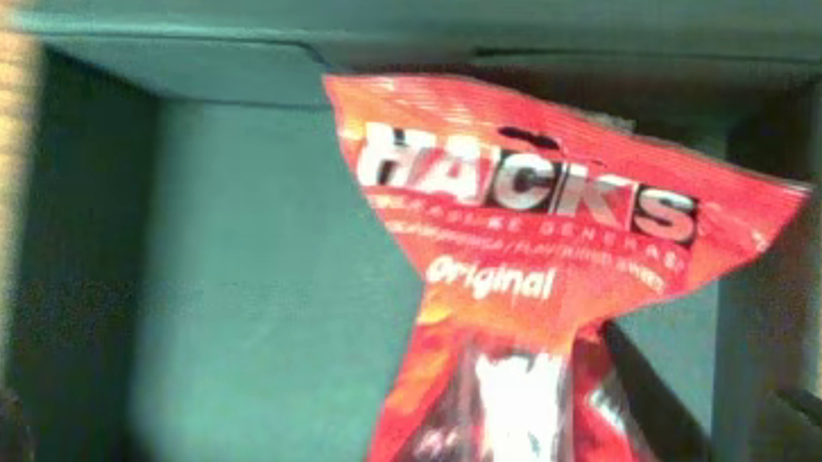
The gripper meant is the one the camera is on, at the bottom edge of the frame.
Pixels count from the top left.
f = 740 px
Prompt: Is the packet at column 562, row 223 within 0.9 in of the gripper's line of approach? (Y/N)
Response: N.

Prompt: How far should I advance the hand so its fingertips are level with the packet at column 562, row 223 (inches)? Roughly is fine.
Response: 4

